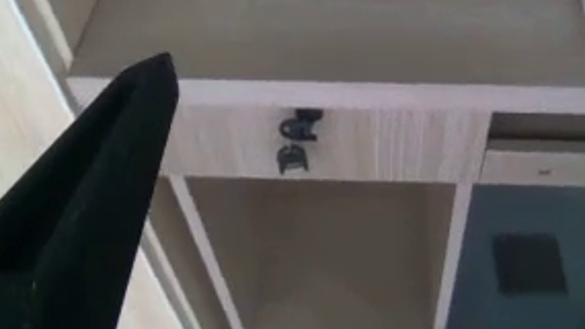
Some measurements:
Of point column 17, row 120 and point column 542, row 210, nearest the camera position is point column 17, row 120.
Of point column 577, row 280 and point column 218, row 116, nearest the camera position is point column 218, row 116.
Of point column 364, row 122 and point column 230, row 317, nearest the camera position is point column 364, row 122.
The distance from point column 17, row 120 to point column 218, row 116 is 15.6 centimeters.
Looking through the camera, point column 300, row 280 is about 100.3 centimeters away.
